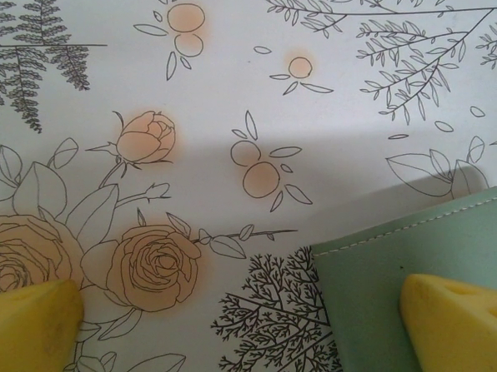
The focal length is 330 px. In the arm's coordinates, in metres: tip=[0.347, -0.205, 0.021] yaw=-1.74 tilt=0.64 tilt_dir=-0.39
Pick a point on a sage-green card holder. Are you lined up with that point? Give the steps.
Sage-green card holder: at (448, 240)
Where the gripper would land, going straight down: (235, 287)
Offset right in the image ≈ 0.064 m
Offset up in the image ≈ 0.013 m
Image right, in the arm's axes = (cos(yaw), sin(yaw)) = (cos(-1.74), sin(-1.74)) = (-0.168, -0.986)
Image up, in the arm's axes = (-sin(yaw), cos(yaw)) = (0.986, -0.168)
Move = offset right × image right + offset up × image up = 0.064 × (-0.168, -0.986) + 0.013 × (0.986, -0.168) = (0.002, -0.065) m
Target = tip + move = (0.347, -0.205) + (0.002, -0.065) = (0.349, -0.270) m
Length of the move = √(0.002² + (-0.065)²) = 0.065 m
Lined up (within 0.02 m)? 0.065 ≥ 0.02, so no
